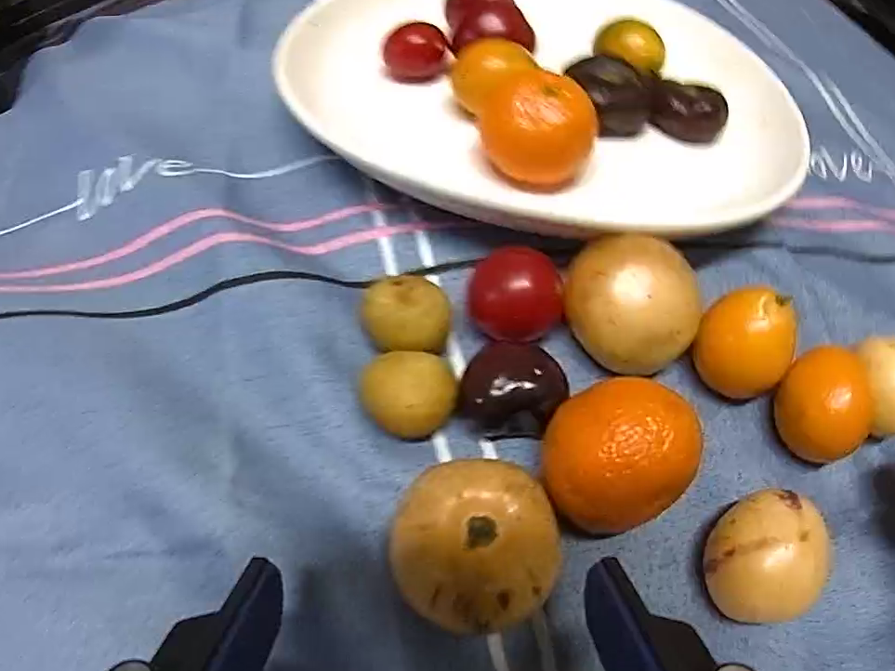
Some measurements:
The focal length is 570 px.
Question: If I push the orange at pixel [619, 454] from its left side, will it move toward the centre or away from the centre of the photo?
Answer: away from the centre

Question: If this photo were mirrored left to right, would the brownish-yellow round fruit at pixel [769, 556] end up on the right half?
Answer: no

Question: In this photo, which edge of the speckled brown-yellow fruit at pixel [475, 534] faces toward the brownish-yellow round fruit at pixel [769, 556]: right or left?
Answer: right

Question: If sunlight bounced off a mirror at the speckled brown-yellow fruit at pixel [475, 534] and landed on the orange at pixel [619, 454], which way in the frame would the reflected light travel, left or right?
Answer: right

